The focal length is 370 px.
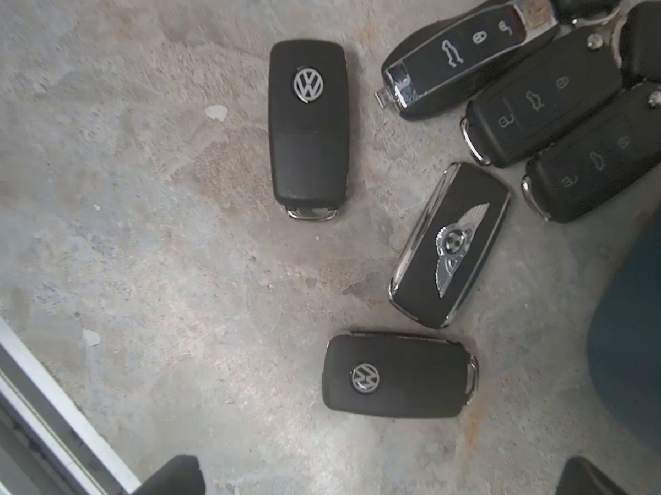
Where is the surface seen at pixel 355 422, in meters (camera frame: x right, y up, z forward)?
(0.013, -0.079, 0.178)

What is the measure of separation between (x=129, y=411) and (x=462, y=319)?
0.533ft

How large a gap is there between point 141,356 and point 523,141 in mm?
196

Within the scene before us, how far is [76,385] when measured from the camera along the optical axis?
18.8cm

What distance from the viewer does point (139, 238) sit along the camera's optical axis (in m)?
0.185

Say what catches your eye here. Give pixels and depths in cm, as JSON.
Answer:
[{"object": "counter", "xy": [92, 254], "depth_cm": 18.7}]

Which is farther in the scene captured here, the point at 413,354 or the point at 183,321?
the point at 183,321

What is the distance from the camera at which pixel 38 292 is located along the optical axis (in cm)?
18.9

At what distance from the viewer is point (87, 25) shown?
0.610 feet

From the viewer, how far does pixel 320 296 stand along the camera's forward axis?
178 millimetres

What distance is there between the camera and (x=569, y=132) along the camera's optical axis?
0.496 feet

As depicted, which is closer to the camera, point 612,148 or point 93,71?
point 612,148

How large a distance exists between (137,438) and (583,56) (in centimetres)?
25.9

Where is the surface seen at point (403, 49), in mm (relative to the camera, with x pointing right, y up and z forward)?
(32, 80, 159)

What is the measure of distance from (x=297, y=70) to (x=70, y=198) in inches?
4.65

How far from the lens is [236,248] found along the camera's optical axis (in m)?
0.181

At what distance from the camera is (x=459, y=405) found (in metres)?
0.159

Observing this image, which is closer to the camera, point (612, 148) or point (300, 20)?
point (612, 148)
